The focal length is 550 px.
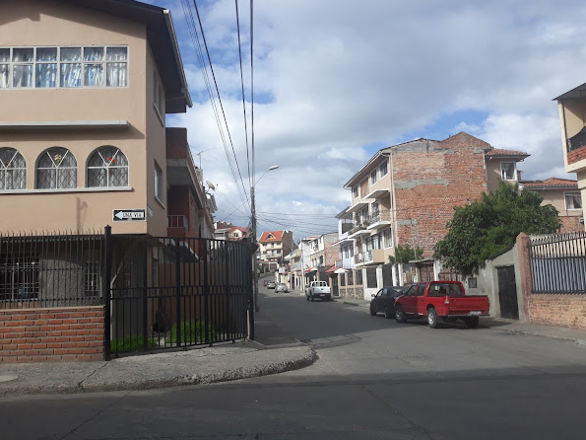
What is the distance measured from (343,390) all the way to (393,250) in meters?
34.7

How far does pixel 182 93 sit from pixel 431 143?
28.3m

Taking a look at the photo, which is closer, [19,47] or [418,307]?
[19,47]

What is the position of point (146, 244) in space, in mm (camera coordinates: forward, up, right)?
(11774, -516, -3136)

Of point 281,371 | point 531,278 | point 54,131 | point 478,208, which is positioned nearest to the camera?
point 281,371

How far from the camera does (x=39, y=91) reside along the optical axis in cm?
1421

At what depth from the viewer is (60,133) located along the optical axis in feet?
46.6

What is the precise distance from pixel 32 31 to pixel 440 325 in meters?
15.5

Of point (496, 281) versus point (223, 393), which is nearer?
point (223, 393)

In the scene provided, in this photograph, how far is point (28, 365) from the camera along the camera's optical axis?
1032 cm

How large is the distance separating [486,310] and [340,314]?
37.1ft

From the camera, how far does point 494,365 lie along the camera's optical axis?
33.8 ft

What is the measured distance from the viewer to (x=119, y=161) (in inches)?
567

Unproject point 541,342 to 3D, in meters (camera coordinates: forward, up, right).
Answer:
(14.01, -3.12, 6.32)

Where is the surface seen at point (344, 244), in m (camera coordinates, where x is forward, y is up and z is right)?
(59.89, -2.63, 5.57)

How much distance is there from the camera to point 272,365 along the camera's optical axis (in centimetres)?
1025

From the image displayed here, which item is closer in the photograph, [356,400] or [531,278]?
[356,400]

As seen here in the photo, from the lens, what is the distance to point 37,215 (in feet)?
45.5

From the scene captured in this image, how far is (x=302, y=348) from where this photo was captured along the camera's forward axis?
12747mm

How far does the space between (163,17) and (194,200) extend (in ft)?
44.1

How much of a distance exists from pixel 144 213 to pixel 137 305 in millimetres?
3391

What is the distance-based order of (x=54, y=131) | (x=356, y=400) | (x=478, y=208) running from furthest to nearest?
(x=478, y=208), (x=54, y=131), (x=356, y=400)

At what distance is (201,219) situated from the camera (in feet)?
112
